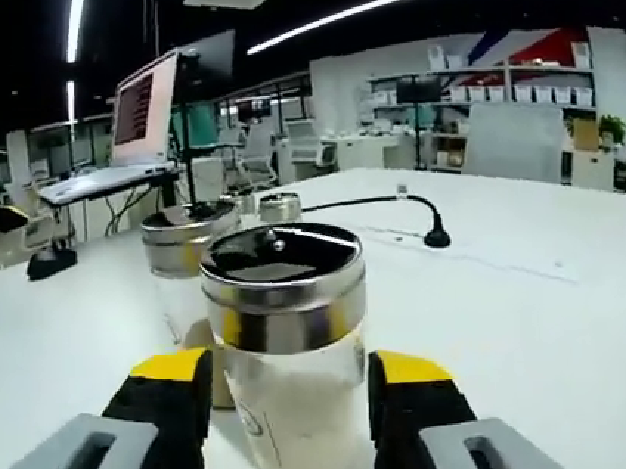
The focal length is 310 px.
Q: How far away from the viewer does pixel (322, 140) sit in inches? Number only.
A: 146.8
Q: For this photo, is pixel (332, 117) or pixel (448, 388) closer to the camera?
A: pixel (448, 388)
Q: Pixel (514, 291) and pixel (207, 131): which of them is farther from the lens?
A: pixel (207, 131)
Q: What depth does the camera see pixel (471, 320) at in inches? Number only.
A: 9.3
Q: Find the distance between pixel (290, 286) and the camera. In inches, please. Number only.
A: 3.1
